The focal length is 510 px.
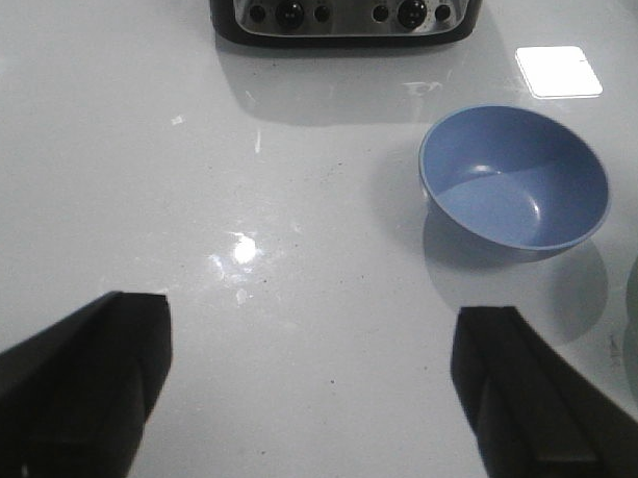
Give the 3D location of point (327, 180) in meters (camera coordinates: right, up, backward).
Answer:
(0.007, 0.049, -0.429)

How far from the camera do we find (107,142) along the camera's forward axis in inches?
17.43

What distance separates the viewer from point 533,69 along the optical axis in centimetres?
51.7

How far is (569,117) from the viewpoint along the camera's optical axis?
1.579 feet

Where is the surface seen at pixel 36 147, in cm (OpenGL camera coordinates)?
(-24.0, 7.8, -43.6)

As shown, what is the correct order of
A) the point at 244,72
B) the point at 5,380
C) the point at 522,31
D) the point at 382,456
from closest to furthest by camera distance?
the point at 5,380 → the point at 382,456 → the point at 244,72 → the point at 522,31

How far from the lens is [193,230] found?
397 mm

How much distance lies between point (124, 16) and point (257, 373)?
0.416m

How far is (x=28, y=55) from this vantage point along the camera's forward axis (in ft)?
1.638

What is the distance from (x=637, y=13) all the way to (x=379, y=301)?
0.489 metres

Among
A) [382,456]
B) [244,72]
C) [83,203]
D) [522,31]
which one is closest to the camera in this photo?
[382,456]

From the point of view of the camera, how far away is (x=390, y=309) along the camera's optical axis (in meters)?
0.367

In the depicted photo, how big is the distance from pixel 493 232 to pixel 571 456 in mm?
351

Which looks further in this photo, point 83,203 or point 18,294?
point 83,203

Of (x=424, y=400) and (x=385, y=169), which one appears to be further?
(x=385, y=169)

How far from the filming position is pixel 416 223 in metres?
0.409

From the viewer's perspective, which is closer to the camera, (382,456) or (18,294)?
(382,456)

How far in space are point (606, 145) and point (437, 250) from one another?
0.671 feet

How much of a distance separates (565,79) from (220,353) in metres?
0.426

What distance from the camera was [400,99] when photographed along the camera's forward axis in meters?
0.486

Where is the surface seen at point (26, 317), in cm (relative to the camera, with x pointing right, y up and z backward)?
(-20.0, -5.3, -35.6)

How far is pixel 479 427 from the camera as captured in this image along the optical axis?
0.093 metres

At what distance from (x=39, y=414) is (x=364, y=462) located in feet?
0.891
